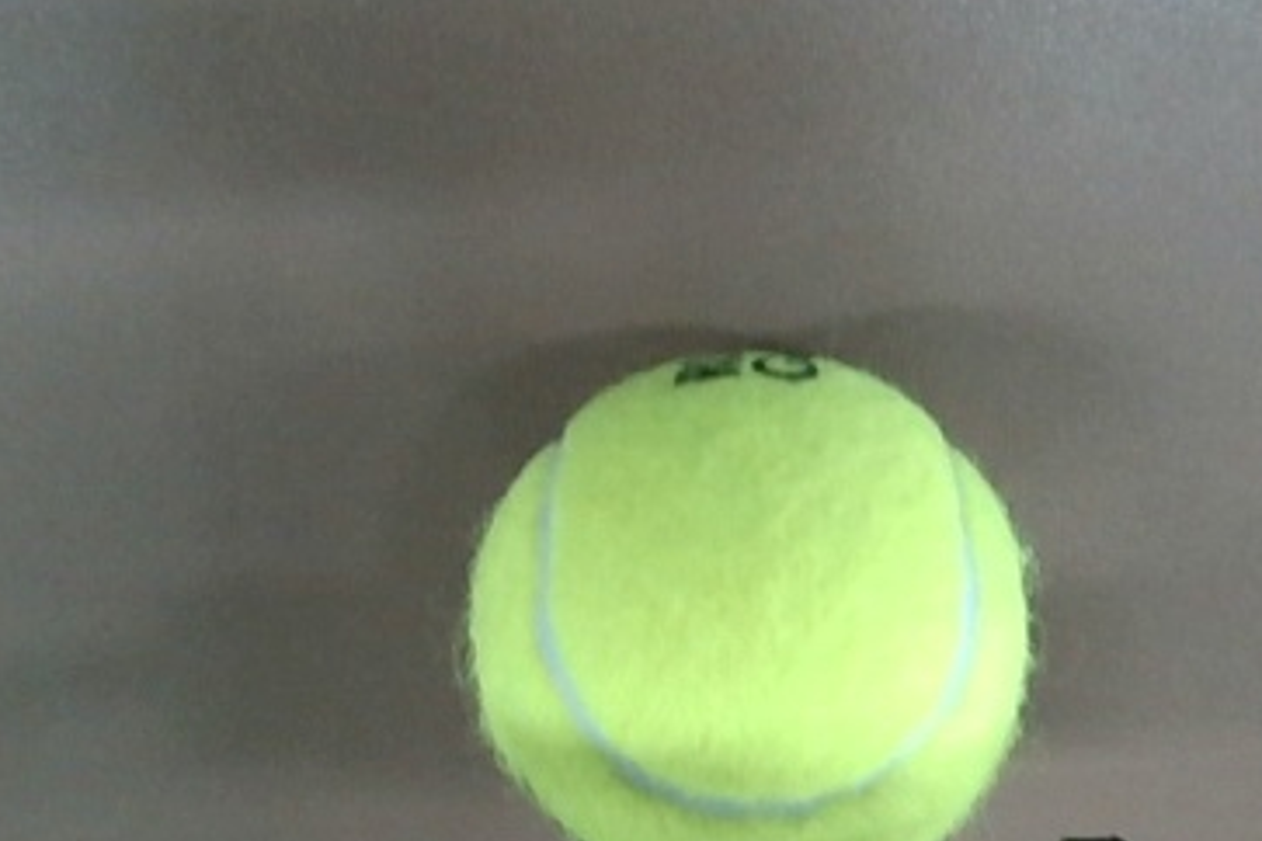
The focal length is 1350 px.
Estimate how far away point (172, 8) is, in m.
0.178
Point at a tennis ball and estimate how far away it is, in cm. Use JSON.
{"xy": [749, 616], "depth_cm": 14.4}
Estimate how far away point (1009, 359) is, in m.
0.190
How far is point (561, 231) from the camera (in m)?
0.186
